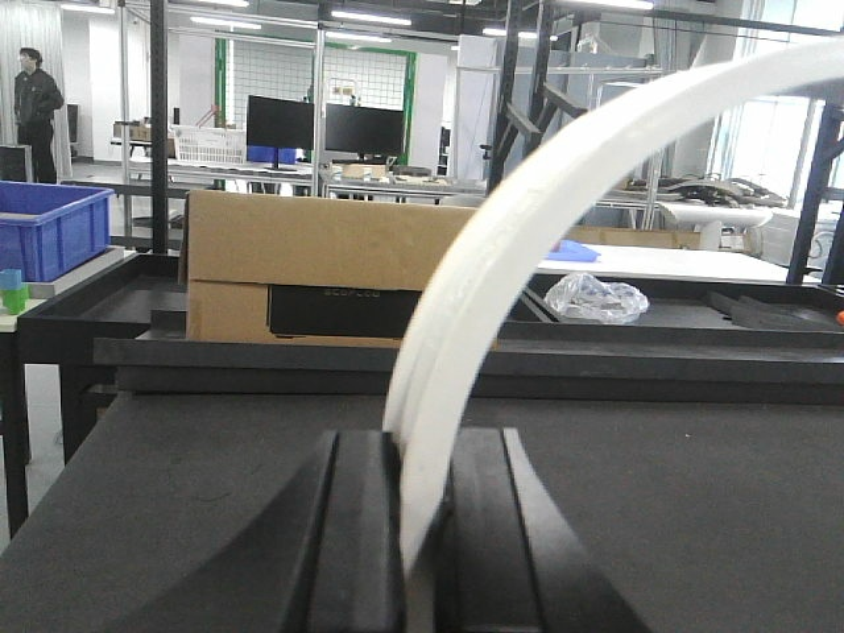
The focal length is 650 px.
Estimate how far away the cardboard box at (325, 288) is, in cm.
94.1
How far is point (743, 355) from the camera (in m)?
1.197
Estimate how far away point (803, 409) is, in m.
1.047
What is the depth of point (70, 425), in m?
1.300
